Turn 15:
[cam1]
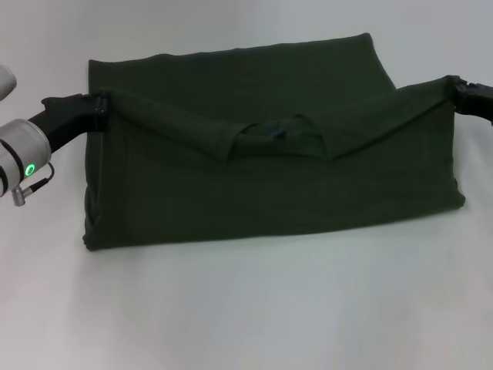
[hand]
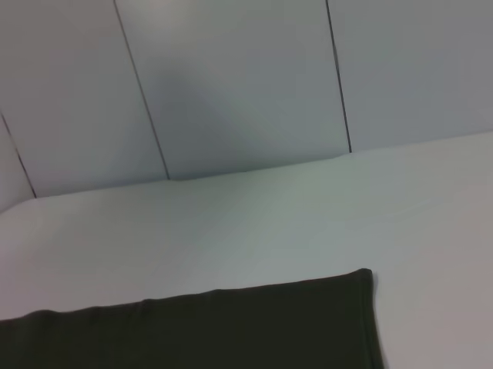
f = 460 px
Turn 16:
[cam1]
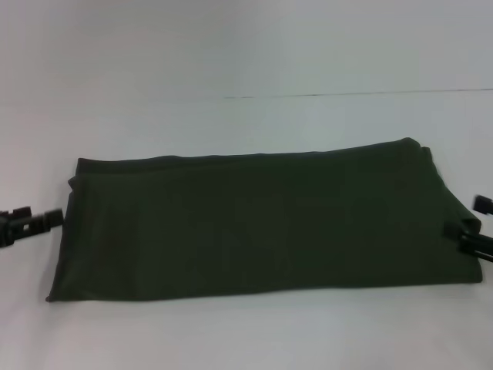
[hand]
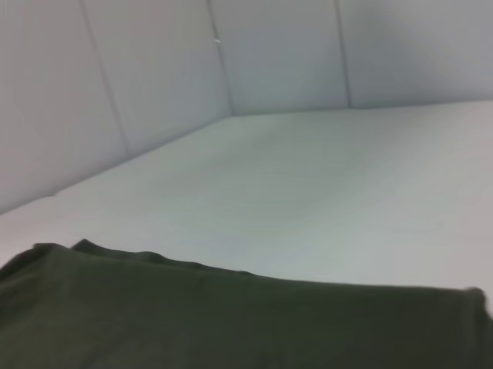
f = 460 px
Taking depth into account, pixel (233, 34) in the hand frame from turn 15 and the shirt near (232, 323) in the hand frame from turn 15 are 548 millimeters apart.
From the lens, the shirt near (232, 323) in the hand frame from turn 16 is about 409 millimeters away.
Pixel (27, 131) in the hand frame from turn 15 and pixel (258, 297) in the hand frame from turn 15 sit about 820 millimeters from each other.
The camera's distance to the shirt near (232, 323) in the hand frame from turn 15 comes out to 471 millimeters.
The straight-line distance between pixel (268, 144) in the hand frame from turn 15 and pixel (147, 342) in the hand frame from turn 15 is 514 millimeters.
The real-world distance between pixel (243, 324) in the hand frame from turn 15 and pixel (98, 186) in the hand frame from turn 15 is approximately 719 millimeters.
